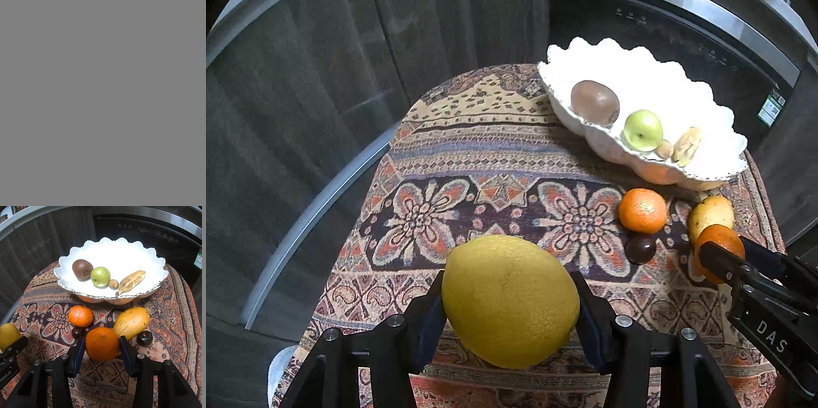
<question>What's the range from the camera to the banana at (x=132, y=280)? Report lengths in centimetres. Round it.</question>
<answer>20 centimeters</answer>
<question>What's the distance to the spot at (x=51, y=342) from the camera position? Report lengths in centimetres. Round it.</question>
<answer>17 centimeters</answer>
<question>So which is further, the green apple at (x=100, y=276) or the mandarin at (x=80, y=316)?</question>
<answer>the green apple</answer>
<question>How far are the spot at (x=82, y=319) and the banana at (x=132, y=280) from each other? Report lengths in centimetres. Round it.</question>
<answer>13 centimeters</answer>
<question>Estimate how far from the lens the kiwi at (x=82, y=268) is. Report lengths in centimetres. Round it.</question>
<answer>22 centimeters</answer>
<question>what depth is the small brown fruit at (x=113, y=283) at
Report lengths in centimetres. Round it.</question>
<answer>21 centimeters</answer>
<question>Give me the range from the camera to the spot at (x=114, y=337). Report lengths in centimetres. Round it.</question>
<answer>11 centimeters</answer>
